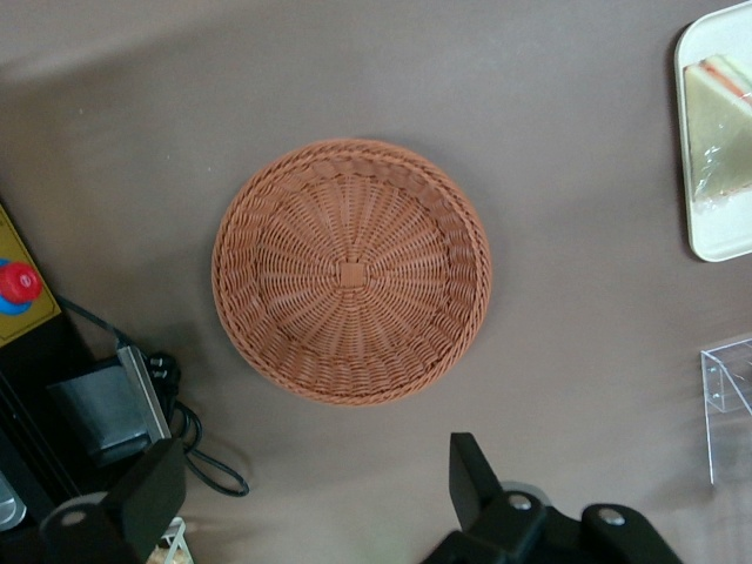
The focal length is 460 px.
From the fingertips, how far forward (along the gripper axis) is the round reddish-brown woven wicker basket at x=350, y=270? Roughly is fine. 36cm.
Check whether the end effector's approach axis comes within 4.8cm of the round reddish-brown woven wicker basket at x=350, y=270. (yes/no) Yes.
